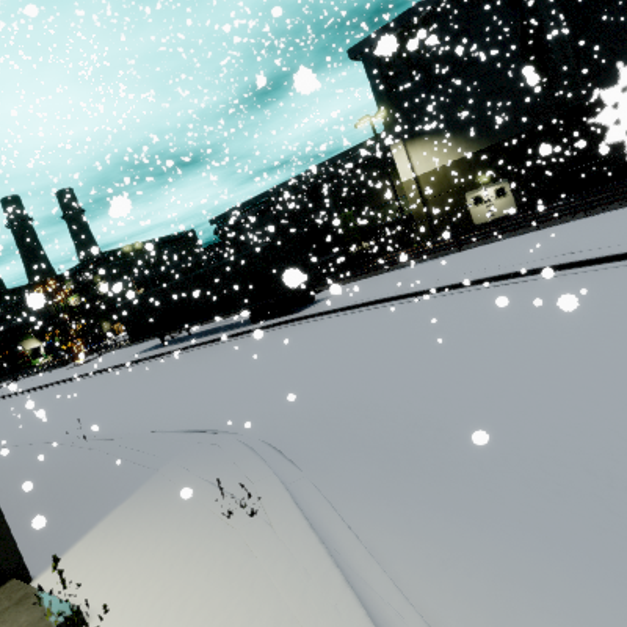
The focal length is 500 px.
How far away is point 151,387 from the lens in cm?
1931

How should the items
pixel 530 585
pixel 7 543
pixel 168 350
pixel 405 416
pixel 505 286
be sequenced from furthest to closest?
pixel 168 350, pixel 505 286, pixel 405 416, pixel 7 543, pixel 530 585

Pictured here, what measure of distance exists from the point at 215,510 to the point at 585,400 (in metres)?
4.90

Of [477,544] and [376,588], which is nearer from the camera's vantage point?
[376,588]

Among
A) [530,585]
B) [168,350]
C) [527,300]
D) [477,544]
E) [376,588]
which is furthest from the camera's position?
[168,350]

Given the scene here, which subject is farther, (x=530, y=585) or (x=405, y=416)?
(x=405, y=416)

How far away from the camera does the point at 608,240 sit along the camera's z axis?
15081mm

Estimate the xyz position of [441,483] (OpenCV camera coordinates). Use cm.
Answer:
(142, 194, 587)

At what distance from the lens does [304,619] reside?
3940 millimetres

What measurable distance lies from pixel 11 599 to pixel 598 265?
14.0m

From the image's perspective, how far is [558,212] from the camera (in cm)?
2600

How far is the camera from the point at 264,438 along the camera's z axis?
9.23 meters

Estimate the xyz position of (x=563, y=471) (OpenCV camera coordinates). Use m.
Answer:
(2.50, 1.61, 5.40)

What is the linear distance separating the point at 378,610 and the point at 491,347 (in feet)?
22.5

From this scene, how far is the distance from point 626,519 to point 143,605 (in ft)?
14.5

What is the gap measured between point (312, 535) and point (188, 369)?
649 inches

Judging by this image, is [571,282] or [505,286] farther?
[505,286]

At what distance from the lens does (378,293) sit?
20.8m

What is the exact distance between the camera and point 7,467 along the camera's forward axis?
1289cm

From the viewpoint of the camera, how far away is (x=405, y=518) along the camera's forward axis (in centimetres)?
543

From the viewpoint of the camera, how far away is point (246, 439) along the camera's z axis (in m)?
9.23

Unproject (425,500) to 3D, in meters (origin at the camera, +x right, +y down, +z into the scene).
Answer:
(1.19, 2.05, 5.61)

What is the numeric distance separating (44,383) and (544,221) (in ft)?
116
